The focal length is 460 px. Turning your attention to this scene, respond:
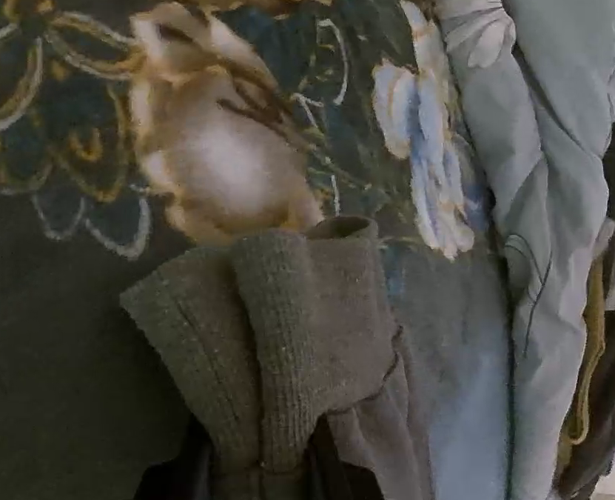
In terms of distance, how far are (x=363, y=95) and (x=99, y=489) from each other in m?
0.222

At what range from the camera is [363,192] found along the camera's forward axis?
227 millimetres

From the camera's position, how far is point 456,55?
34.1 centimetres

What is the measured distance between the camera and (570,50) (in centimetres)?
31.6

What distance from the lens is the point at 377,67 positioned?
0.838 ft

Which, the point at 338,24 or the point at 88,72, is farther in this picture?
the point at 338,24

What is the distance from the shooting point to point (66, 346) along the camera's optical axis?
106 millimetres

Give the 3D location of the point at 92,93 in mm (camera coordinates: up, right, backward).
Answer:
(48, -62, -119)

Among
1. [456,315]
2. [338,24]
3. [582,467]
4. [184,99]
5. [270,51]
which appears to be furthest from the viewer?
[582,467]

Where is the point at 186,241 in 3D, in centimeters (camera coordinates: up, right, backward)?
(0.3, -3.9, -14.2)

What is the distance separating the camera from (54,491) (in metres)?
0.094

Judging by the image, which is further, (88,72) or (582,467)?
(582,467)

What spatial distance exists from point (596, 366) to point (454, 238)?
24.7 centimetres

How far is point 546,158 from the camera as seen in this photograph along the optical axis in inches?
13.97

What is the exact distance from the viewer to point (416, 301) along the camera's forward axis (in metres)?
0.261

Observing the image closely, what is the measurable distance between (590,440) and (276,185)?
462mm

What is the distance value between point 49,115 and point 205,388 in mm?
86

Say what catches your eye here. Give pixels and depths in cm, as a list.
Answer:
- bunched grey knit garment (283, 318): 11.0 cm
